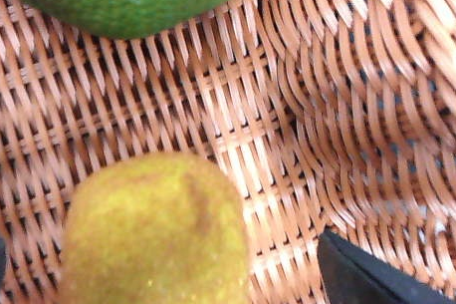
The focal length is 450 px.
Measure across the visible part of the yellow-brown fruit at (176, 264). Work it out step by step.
True size ≈ 5.1 cm
Edge pixels: (62, 264), (250, 264)
Size in the image = 250 - 62 = 188 px
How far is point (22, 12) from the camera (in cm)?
15.8
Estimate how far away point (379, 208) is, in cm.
14.2
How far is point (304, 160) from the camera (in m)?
0.162
